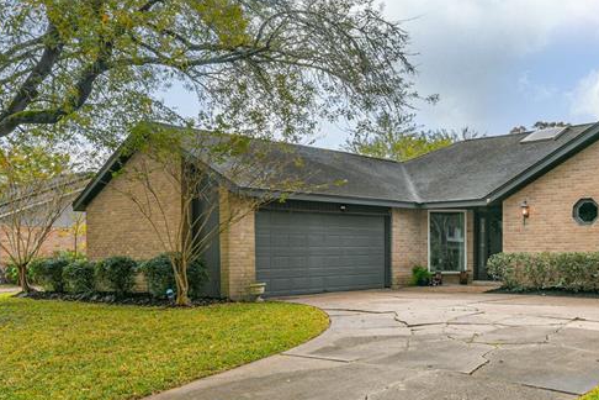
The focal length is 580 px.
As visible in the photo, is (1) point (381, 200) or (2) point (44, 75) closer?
(2) point (44, 75)

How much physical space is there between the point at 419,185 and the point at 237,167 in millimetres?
8251

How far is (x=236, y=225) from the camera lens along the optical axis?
1373 cm

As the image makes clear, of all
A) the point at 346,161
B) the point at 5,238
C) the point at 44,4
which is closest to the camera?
the point at 44,4

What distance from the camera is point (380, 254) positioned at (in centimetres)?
1684

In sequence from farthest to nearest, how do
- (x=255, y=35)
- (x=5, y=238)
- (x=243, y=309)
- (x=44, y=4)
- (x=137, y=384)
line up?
(x=5, y=238) → (x=243, y=309) → (x=255, y=35) → (x=44, y=4) → (x=137, y=384)

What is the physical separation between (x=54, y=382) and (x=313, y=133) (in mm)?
7082

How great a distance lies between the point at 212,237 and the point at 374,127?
536 cm

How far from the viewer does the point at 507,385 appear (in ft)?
16.7

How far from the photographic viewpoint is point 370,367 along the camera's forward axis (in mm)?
6178

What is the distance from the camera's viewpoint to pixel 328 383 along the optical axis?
18.6 feet

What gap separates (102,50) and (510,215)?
436 inches

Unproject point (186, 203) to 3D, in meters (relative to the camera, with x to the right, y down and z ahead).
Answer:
(-2.33, 0.12, 13.07)

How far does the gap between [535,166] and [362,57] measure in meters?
7.22

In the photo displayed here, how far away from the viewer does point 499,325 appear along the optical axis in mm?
8404

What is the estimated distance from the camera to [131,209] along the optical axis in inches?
642

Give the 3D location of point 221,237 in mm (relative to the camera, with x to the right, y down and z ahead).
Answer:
(-1714, 911, 13789)

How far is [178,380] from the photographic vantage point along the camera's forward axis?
619 centimetres

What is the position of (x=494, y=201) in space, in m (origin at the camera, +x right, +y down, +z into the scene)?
(5.47, 0.05, 15.62)

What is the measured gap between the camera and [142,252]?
51.8ft

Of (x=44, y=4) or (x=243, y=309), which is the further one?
(x=243, y=309)

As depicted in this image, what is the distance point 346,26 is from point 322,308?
18.0ft
